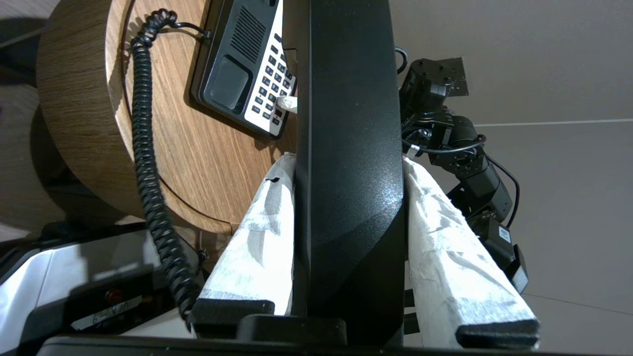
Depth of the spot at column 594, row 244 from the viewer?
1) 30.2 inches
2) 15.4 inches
1)
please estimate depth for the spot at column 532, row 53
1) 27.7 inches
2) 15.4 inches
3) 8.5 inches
1)
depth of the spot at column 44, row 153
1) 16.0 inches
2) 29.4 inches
2)
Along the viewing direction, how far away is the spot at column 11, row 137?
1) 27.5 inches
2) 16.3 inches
1)
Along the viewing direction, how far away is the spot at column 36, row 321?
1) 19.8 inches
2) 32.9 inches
1)
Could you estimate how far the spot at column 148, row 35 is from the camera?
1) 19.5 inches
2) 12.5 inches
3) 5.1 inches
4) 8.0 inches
2)
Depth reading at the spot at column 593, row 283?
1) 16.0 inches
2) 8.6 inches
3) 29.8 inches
3)
